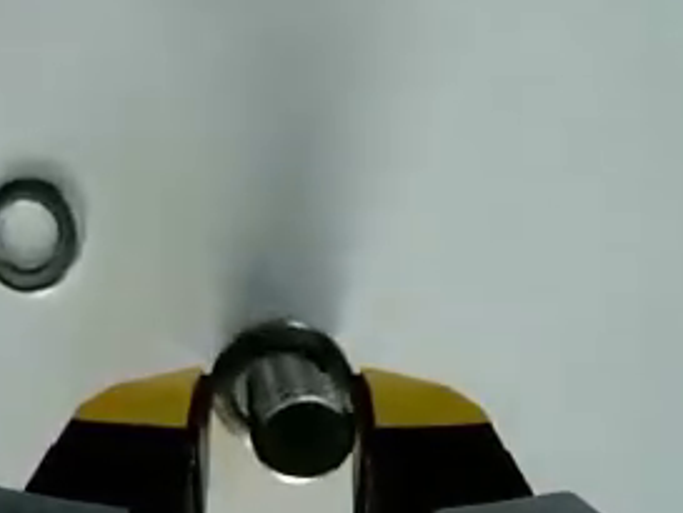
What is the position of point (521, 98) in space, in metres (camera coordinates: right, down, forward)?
(0.065, -0.053, 0.175)

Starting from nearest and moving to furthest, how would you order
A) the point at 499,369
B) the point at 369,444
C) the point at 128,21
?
the point at 369,444
the point at 128,21
the point at 499,369

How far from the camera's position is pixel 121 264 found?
149 millimetres

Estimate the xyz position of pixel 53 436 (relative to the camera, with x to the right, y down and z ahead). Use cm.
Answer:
(-8.6, 6.1, 14.4)

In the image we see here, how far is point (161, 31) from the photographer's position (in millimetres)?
152

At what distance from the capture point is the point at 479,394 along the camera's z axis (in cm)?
16.9

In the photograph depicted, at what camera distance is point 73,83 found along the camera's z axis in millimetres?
146

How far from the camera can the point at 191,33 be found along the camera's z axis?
0.505ft

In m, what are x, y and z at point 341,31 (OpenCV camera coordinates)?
(0.001, -0.073, 0.164)

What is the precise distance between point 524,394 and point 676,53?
6.32 inches

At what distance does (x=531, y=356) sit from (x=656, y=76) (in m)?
0.13

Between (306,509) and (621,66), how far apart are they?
199mm

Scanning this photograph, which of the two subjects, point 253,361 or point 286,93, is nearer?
point 253,361

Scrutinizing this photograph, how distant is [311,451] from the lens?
0.10m

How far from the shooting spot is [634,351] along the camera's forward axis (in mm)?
183

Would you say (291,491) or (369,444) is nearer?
(369,444)

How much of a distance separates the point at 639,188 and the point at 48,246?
0.21m

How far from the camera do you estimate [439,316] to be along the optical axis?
0.17 m

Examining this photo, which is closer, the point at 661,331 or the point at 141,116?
the point at 141,116

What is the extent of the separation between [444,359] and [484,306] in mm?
21

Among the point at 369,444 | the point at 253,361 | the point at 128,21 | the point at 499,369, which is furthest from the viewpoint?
the point at 499,369

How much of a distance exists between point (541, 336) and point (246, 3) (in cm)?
15.1

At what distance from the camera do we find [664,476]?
0.613ft
